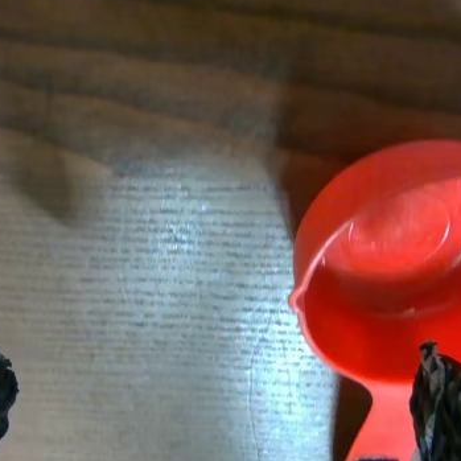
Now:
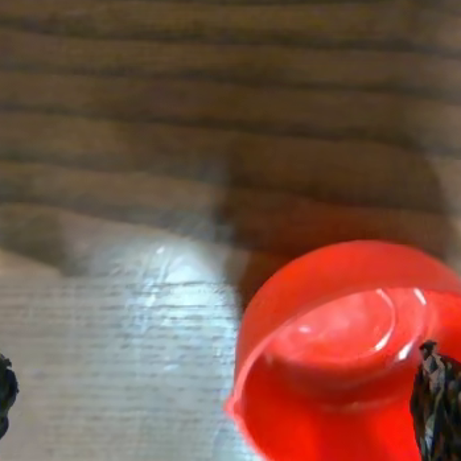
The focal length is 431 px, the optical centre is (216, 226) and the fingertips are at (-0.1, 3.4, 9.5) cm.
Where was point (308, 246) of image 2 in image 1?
[369, 149]
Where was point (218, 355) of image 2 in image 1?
[266, 263]
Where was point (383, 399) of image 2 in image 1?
[440, 305]
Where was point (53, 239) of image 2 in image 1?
[107, 136]
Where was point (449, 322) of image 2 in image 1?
out of view
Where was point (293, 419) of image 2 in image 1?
[345, 323]
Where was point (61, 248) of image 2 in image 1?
[115, 146]
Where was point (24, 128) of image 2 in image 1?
[83, 12]
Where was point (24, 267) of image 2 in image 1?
[76, 165]
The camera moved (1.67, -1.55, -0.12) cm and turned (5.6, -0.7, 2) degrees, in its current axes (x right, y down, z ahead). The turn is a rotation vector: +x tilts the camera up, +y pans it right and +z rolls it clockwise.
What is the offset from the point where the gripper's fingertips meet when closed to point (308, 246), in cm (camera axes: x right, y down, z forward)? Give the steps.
Match in image 1: (369, 149)
Lens distortion: small
Corrected for the turn = (369, 149) rotated by (-5.6, 0.7, -2) degrees = (371, 186)
Shift in x = 371 − 308 = 63 px
Pixels from centre = 371 − 216 = 155 px
Depth = (focal length × move right − pixels from centre × move ahead) / shift = (431 × 1.67 − 155 × (-0.12)) / 63 = (719.77 − (-18.6)) / 63 = 738.37 / 63 = 11.7 cm
Right of the camera = (x − centre x) × depth / focal length = (308 − 216) × 11.7 / 431 = 2.5 cm
Down from the camera = (y − centre y) × depth / focal length = (246 − 226) × 11.7 / 431 = 0.5 cm
Offset = (right, down, depth) − fingertips = (2.5, 0.5, 11.7) − (-0.1, 3.4, 9.5) = (2.6, -2.9, 2.2) cm
Between the fingers? no
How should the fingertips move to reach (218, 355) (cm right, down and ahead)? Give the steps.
Match in image 1: (266, 263)
Lens distortion: small
Corrected for the turn = (266, 263) rotated by (-5.6, 0.7, -2) degrees = (274, 304)
Shift in x = 274 − 218 = 56 px
Pixels from centre = 274 − 216 = 58 px
Depth = (focal length × move right − pixels from centre × move ahead) / shift = (431 × 1.67 − 58 × (-0.12)) / 56 = (719.77 − (-6.96)) / 56 = 726.73 / 56 = 13.0 cm
Right of the camera = (x − centre x) × depth / focal length = (218 − 216) × 13.0 / 431 = 0.1 cm
Down from the camera = (y − centre y) × depth / focal length = (355 − 226) × 13.0 / 431 = 3.9 cm
Offset = (right, down, depth) − fingertips = (0.1, 3.9, 13.0) − (-0.1, 3.4, 9.5) = (0.2, 0.5, 3.5) cm
Between the fingers? no
